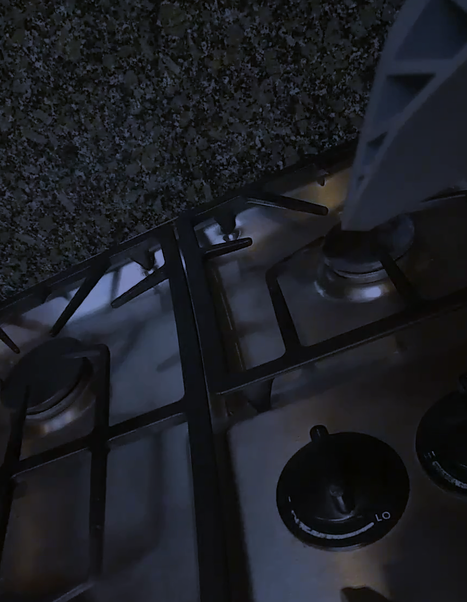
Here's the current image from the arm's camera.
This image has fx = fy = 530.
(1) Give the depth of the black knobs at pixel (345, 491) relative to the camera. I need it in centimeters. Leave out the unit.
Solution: 24.7
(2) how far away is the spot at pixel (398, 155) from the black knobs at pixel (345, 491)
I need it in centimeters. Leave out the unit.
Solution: 19.8
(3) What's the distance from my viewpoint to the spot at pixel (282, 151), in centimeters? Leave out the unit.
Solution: 56.0
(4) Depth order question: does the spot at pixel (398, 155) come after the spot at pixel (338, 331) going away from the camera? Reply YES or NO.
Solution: NO
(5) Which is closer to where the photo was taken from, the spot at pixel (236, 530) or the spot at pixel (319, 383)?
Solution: spot at pixel (236, 530)
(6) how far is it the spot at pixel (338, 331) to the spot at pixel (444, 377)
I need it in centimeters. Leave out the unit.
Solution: 7.3
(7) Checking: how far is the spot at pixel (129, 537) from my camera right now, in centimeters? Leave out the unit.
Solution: 30.7
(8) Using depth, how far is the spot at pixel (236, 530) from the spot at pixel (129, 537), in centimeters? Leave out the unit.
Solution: 8.2
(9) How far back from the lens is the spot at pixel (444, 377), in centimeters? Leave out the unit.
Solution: 29.2
